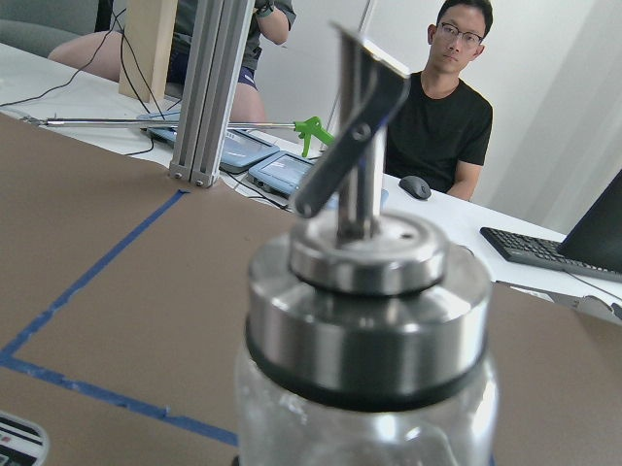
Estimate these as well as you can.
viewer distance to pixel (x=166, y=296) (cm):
44
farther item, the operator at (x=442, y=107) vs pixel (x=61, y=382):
operator at (x=442, y=107)
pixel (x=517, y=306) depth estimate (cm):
64
